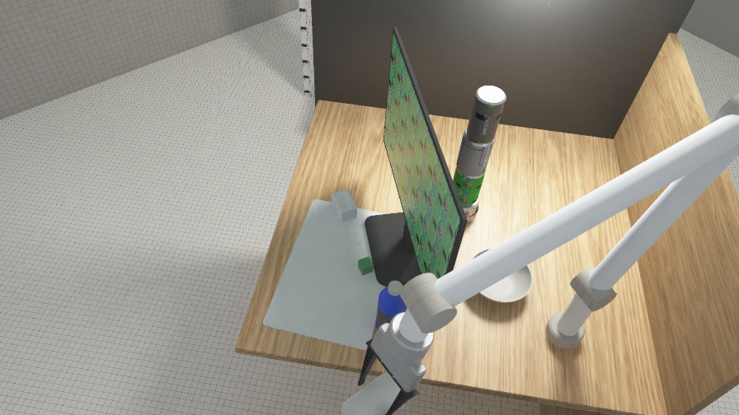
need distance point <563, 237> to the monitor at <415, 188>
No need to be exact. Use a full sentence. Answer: The 3D distance between point <563, 237> and the monitor at <415, 188> comes to 0.4 m.
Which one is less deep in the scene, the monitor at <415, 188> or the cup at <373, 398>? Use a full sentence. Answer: Of the monitor at <415, 188> and the cup at <373, 398>, the one in front from the camera's view is the cup.
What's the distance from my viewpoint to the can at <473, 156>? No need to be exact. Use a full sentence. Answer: In this image, the depth of the can at <473, 156> is roughly 1.3 m.
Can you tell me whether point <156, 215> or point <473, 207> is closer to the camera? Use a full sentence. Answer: In the comparison between point <156, 215> and point <473, 207>, the closer to the camera is point <473, 207>.
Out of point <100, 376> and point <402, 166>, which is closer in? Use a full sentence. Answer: In the depth comparison of point <100, 376> and point <402, 166>, the closer one is point <402, 166>.
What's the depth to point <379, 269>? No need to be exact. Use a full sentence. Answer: Point <379, 269> has a depth from the camera of 1.4 m.
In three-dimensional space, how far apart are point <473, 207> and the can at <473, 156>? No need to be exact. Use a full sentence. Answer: Measured in 3D, the distance from point <473, 207> to the can at <473, 156> is 0.2 m.
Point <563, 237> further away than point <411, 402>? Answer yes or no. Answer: No.
